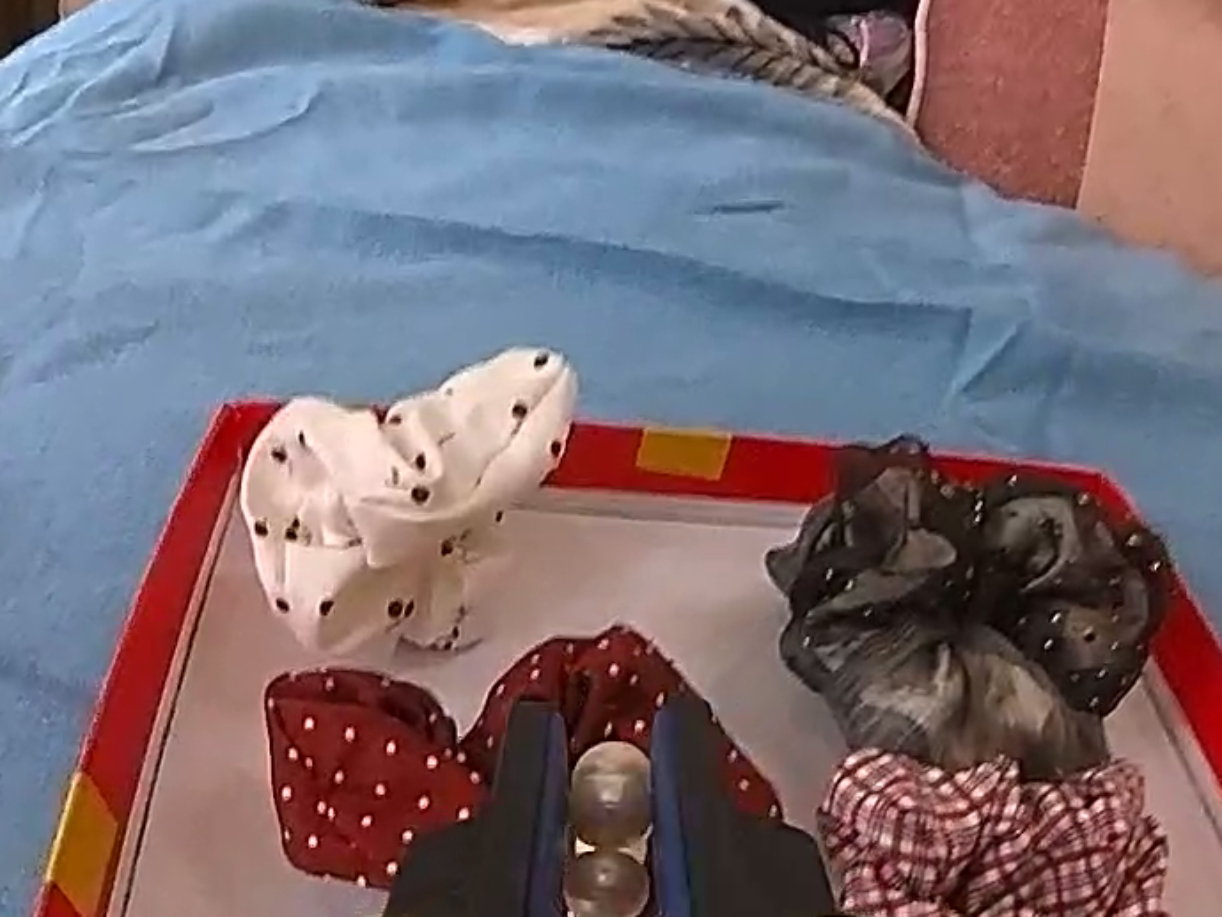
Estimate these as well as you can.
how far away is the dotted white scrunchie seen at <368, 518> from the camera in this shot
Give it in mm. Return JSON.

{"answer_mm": 206}

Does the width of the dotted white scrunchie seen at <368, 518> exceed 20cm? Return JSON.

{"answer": false}

